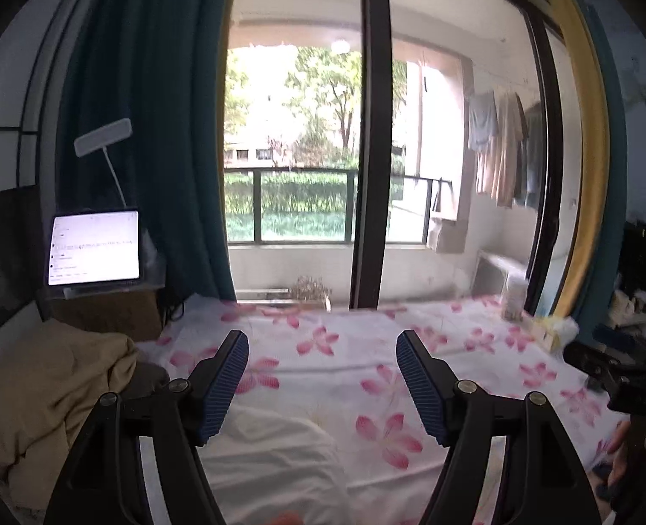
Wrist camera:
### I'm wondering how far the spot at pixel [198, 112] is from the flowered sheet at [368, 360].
Just about 59.0 cm.

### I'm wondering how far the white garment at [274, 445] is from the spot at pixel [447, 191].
Just about 242.9 cm.

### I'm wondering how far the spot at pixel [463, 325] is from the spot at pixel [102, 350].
Just about 73.0 cm.

